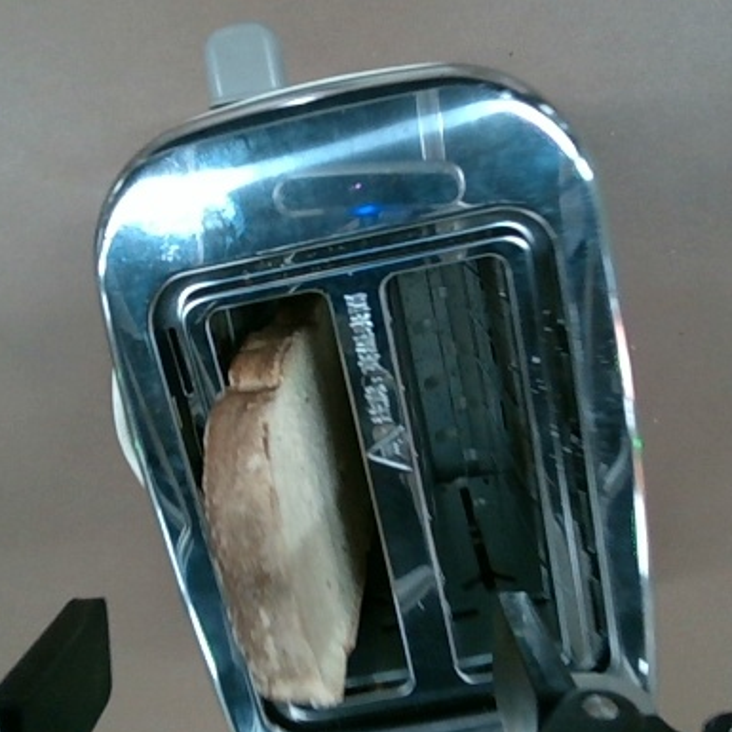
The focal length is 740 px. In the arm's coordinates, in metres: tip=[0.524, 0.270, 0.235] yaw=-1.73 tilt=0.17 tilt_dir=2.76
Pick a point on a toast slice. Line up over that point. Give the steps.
Toast slice: pixel (288, 533)
Where the gripper would land: (319, 523)
Error right in the image ≈ -0.006 m
Error up in the image ≈ 0.005 m
Image right, in the arm's axes = (cos(yaw), sin(yaw)) = (cos(-1.73), sin(-1.73)) = (-0.159, -0.987)
Image up, in the arm's axes = (-sin(yaw), cos(yaw)) = (0.987, -0.159)
Move = error right × image right + error up × image up = -0.006 × (-0.159, -0.987) + 0.005 × (0.987, -0.159) = (0.006, 0.005) m
New position = tip + move = (0.524, 0.270) + (0.006, 0.005) = (0.530, 0.275) m
Length of the move = √(0.006² + 0.005²) = 0.008 m
Lined up to begin with (within 0.02 m)? 0.008 < 0.02, so yes
